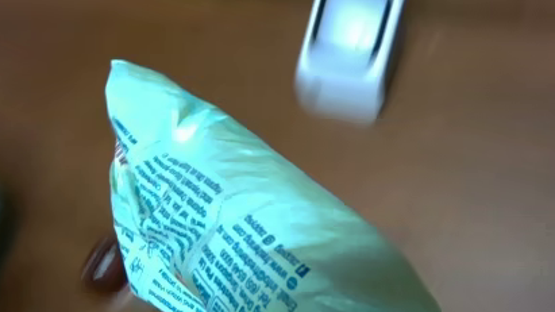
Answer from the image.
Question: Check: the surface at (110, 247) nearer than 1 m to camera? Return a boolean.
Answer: true

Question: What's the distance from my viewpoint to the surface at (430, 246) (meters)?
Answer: 0.407 m

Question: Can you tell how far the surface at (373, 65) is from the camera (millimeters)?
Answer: 426 mm

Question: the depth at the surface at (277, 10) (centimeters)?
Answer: 58.5 cm

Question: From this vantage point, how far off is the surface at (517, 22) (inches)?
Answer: 17.8 in

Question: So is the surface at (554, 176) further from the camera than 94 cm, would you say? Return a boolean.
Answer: false

